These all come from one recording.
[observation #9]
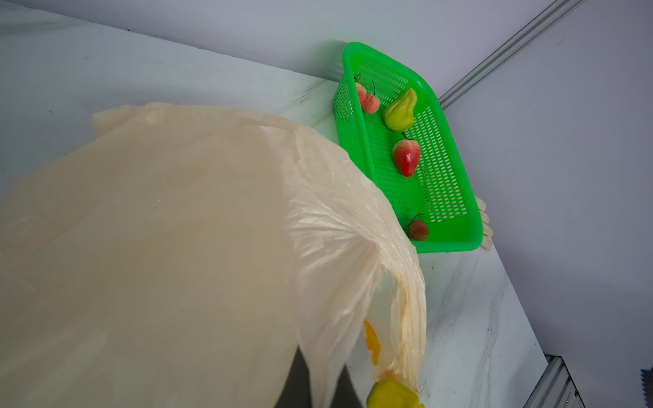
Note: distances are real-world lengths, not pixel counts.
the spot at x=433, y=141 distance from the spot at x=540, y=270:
0.445 metres
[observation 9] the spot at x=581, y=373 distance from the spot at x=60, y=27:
1.146 metres
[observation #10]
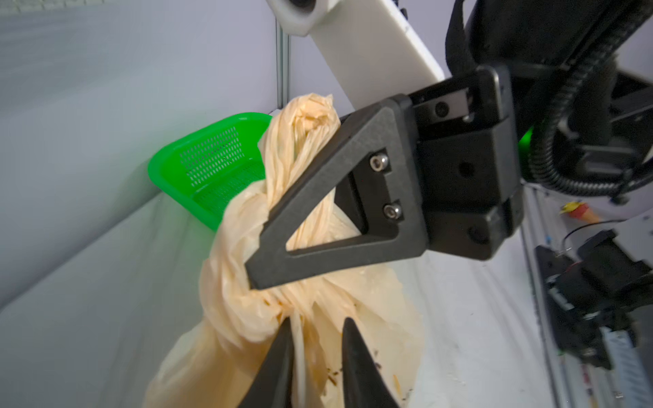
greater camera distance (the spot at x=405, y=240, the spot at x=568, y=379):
the spot at x=568, y=379
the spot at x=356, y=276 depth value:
0.113 metres
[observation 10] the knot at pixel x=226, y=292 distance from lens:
0.082 metres
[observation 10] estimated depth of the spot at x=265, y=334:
0.084 metres
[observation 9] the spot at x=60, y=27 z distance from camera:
0.280 metres
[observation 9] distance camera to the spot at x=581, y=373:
0.551 metres
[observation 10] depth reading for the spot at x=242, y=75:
0.583 metres
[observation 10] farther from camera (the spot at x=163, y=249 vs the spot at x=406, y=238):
the spot at x=163, y=249
